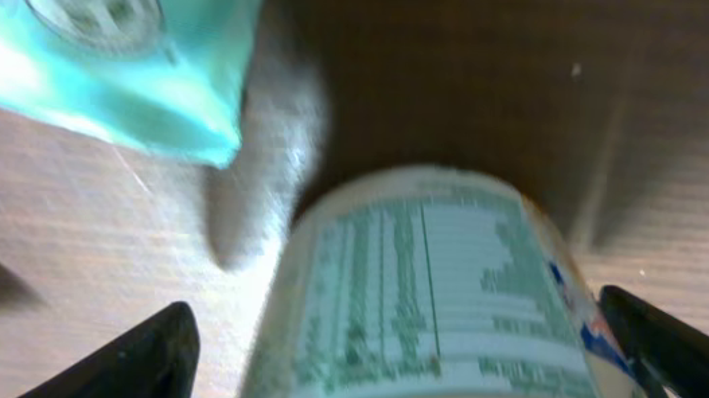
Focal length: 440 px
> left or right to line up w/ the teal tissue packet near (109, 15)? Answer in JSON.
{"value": "left"}
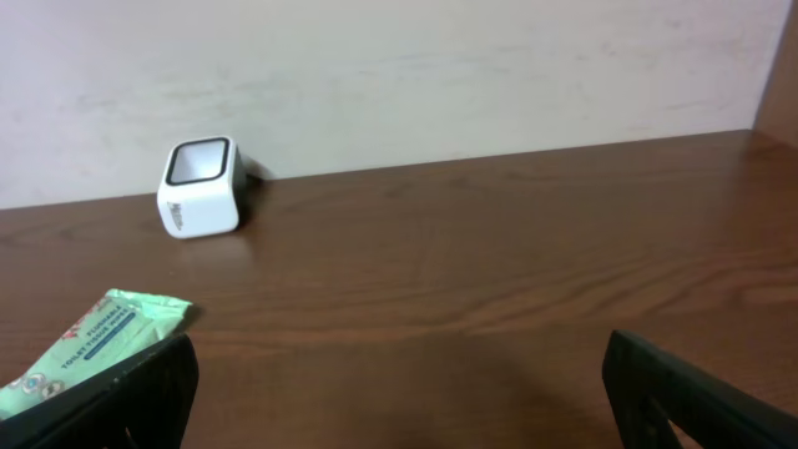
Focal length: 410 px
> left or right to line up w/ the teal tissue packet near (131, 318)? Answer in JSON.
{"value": "left"}
